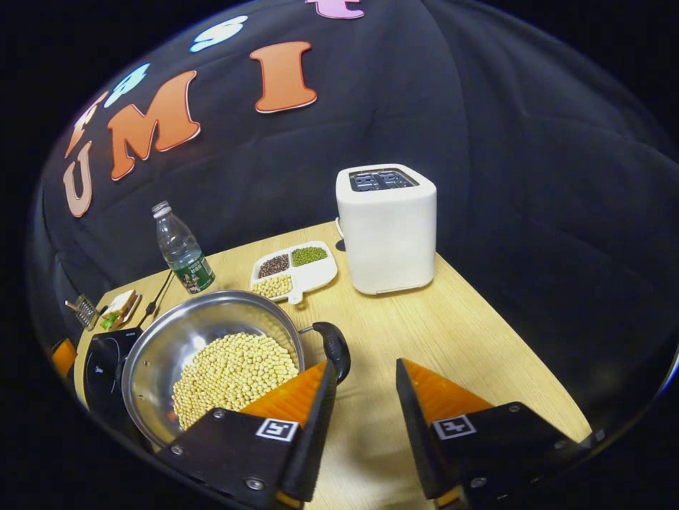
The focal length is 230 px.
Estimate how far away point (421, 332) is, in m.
0.247
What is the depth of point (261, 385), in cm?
19.0
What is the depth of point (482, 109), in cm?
45.7
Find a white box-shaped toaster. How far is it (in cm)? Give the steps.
Position in the image: (390, 228)
Opposite edges: (341, 231), (436, 226)
Apparent size = sqrt((436 - 341)^2 + (231 - 226)^2) = 95 px
Real size ≈ 11.2 cm
Depth = focal length * real size / apparent size = 230 * 11.2 / 95 = 27.1 cm
